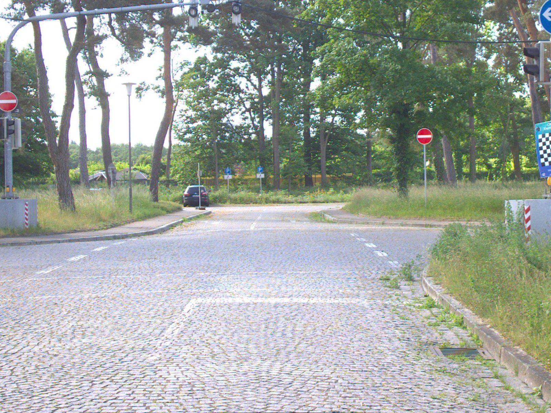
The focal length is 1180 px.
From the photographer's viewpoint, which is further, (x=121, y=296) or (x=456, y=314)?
(x=121, y=296)

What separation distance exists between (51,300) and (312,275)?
181 inches

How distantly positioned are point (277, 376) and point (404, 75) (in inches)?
1440

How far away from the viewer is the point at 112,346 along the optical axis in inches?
427

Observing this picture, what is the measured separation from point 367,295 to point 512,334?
186 inches

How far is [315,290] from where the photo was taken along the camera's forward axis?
16.4 m

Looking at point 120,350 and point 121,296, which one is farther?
point 121,296

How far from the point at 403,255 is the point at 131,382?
49.5 ft

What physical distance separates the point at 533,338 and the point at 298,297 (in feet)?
17.7

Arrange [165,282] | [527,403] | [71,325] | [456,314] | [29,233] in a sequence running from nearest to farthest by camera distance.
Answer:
[527,403]
[71,325]
[456,314]
[165,282]
[29,233]

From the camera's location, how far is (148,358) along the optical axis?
9.97 m

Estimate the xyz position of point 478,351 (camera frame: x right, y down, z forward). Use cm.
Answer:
(191, 136, 1111)

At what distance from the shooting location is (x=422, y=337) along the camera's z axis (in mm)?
11754

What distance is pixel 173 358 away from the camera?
10.1 metres

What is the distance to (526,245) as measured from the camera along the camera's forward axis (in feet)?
47.2

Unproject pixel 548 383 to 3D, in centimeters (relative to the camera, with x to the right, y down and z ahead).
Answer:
(206, 133, 887)

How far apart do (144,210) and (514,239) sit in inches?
1276

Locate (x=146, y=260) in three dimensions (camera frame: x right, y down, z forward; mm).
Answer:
(-2511, 1041, 22995)

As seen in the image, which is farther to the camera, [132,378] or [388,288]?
[388,288]

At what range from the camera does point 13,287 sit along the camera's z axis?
18238 millimetres

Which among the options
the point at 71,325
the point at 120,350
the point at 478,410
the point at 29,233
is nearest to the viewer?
the point at 478,410

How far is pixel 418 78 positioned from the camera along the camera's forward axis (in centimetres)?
4580

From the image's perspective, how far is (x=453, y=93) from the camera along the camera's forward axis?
4854cm
